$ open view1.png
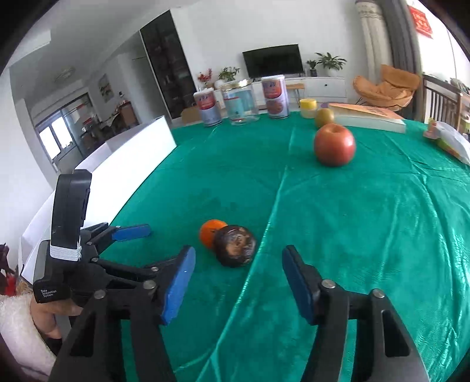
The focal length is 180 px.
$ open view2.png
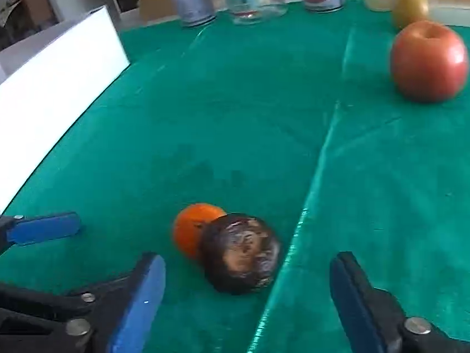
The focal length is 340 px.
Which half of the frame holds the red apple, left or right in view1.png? Right.
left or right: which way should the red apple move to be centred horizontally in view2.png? Left.
